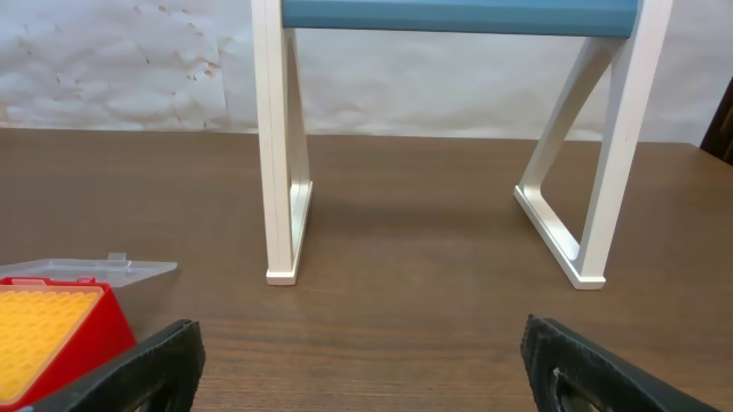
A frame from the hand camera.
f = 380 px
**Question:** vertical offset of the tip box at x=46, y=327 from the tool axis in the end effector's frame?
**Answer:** 10.6 centimetres down

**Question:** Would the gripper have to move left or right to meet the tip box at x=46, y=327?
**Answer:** Left

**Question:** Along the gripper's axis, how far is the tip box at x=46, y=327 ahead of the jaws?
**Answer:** 9.5 centimetres

